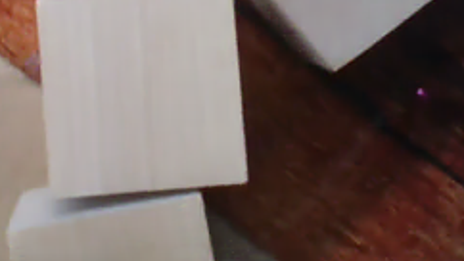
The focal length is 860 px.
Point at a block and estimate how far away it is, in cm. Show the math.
Position in the image: (140, 73)
Edge pixels: (44, 97), (239, 82)
Apparent size = sqrt((239 - 44)^2 + (97 - 82)^2) = 196 px
True size: about 5.8 cm
Distance from the camera = focal length * true size / apparent size = 860 * 5.8 / 196 = 25.4 cm
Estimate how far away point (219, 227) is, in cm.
31.9
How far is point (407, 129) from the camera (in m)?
0.32
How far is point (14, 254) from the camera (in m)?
0.26
